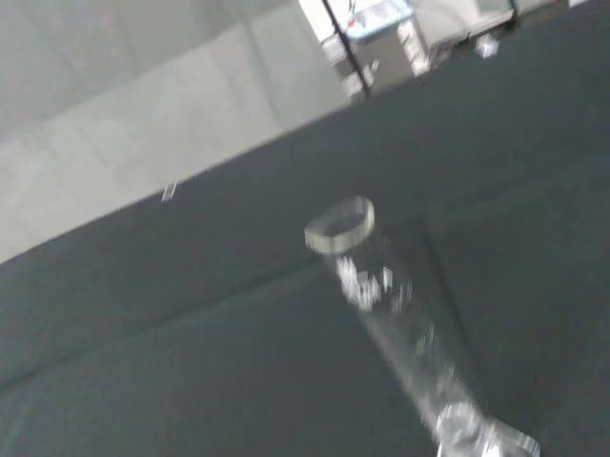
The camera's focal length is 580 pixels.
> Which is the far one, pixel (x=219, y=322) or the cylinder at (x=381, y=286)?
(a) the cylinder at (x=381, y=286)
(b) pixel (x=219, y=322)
b
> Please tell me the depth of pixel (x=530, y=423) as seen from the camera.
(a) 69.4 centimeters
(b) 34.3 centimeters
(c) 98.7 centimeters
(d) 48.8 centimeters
b
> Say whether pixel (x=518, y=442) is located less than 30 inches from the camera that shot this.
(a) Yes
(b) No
a
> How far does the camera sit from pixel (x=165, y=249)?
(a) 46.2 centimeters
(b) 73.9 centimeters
b
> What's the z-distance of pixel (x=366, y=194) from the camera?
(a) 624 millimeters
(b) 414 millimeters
a
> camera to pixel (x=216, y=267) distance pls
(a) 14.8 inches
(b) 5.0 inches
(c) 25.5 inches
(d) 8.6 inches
c
